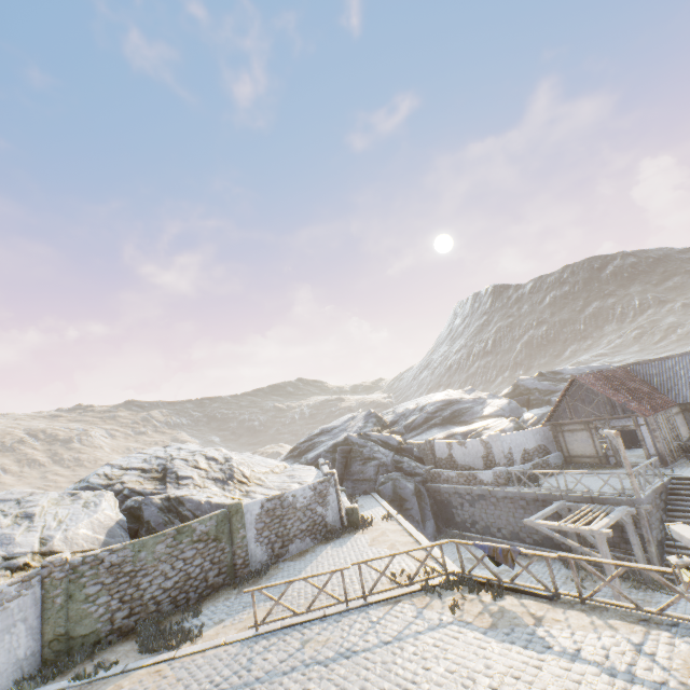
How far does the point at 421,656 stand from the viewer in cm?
841

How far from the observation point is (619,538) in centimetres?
1625

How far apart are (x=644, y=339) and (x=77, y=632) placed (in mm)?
98742

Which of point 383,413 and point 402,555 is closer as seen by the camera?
point 402,555

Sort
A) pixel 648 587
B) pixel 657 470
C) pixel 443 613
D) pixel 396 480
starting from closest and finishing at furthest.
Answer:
1. pixel 443 613
2. pixel 648 587
3. pixel 657 470
4. pixel 396 480

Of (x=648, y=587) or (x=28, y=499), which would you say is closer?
(x=648, y=587)

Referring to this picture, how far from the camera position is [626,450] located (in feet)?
83.0

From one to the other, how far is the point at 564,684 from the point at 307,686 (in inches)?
219

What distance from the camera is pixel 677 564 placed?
20.0ft

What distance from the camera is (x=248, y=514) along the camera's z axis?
16141 mm

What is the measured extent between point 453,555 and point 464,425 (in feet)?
55.0

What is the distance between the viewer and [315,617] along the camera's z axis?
10945 millimetres

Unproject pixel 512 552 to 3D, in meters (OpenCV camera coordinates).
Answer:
(5.07, 6.27, 10.43)

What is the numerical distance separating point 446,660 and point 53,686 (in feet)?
37.0

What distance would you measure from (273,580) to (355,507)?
6104 millimetres

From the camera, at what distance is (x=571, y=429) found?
924 inches

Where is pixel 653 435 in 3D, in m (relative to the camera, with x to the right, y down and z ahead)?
(17.78, 5.18, 19.86)

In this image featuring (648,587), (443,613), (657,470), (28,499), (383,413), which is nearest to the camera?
(443,613)

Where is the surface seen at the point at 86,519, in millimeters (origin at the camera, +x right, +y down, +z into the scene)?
(-10993, 7413, 14688)

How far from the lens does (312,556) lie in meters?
16.3

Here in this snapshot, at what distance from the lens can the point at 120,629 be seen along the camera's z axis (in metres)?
12.2

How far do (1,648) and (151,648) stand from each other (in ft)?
13.7

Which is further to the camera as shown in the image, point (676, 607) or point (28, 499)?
point (28, 499)
